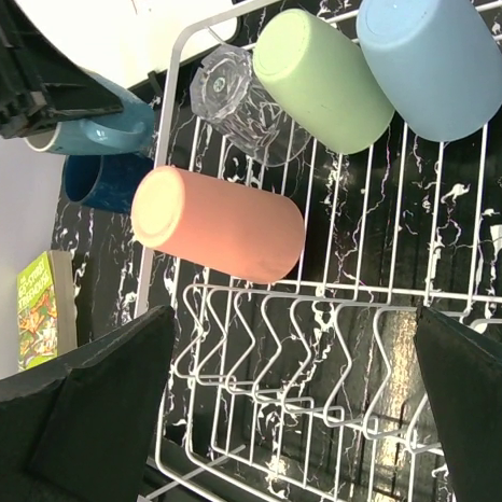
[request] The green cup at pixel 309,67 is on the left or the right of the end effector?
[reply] Going by the photo, right.
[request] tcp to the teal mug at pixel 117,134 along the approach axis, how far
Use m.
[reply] That'd be 0.252 metres.
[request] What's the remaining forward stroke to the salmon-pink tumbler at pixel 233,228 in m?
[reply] 0.143 metres.
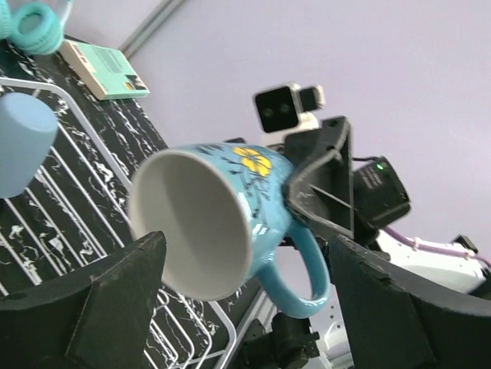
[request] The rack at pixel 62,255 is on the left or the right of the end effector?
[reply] Going by the photo, left.
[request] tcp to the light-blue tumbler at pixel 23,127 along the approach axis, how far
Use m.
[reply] That'd be 0.175 metres.
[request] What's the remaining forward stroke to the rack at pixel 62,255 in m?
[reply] 0.129 metres.
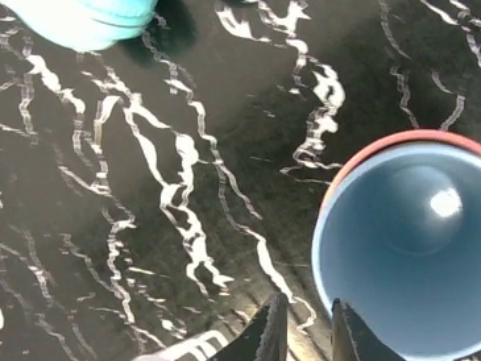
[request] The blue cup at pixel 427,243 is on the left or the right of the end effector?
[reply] Going by the photo, right.
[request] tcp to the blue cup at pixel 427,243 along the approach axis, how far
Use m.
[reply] That'd be 0.110 metres.
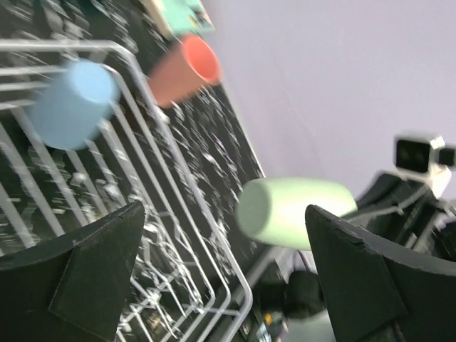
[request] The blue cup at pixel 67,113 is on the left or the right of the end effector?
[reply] Going by the photo, left.
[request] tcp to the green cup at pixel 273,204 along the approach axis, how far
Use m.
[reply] That'd be 0.051 metres.
